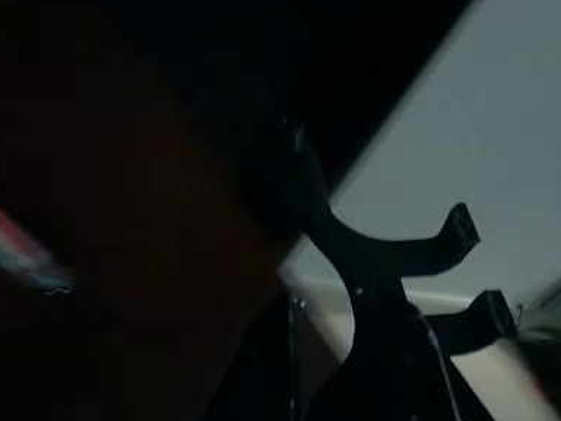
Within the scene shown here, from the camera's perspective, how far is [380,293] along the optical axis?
4.77 inches

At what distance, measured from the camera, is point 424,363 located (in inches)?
3.55

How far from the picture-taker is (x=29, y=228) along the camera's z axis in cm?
18.2

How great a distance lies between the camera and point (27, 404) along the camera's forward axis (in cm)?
14.3
